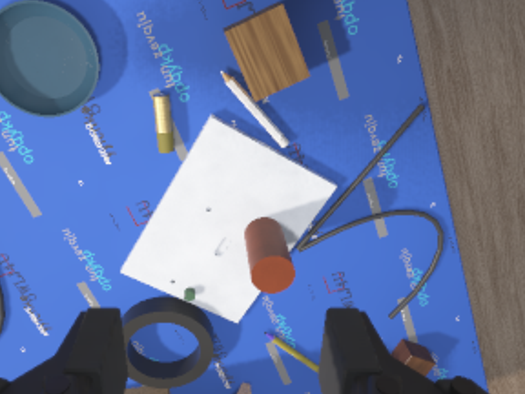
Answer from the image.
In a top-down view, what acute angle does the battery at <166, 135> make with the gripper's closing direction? roughly 87 deg
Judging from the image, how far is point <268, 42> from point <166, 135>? roughly 12 cm
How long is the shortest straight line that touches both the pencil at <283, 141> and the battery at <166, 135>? roughly 5 cm
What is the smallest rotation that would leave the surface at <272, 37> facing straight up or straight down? roughly 0 deg
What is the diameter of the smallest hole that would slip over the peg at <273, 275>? roughly 4 cm
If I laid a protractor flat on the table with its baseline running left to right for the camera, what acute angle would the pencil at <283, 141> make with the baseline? roughly 51 deg
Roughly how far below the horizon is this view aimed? roughly 64 deg
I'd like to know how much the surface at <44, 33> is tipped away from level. roughly 0 deg
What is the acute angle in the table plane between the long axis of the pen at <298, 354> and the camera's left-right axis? roughly 44 deg
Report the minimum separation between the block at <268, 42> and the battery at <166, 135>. roughly 6 cm
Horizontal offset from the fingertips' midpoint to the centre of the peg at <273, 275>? roughly 15 cm
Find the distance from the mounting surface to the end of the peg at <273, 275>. roughly 7 cm
